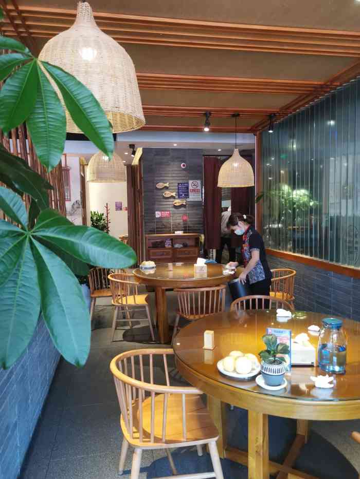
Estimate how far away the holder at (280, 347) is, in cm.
160.6
